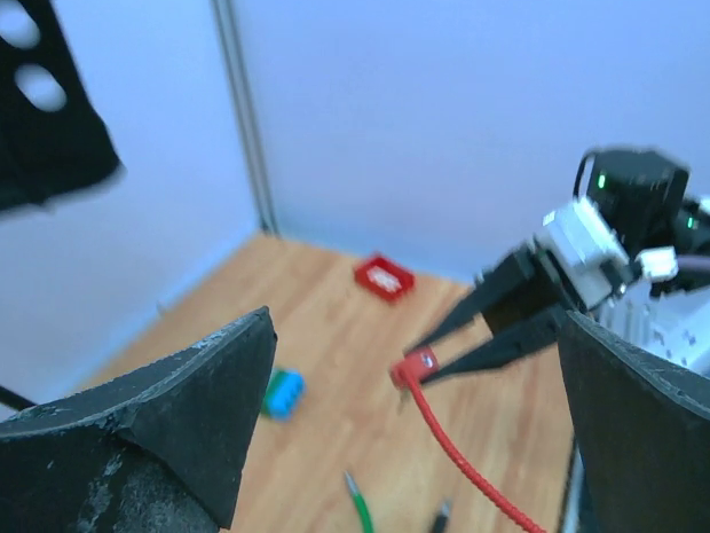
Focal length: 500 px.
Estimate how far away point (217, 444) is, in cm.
10.8
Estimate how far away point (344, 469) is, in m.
0.635
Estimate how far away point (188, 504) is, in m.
0.096
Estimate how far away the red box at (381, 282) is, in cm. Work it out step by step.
True size ≈ 7.2 cm
Edge pixels: (374, 294), (393, 262)
Apparent size = √((393 - 374)² + (294 - 262)²) = 37 px
Distance from the camera = focal length · true size / apparent size = 500 · 7.2 / 37 = 97.3 cm
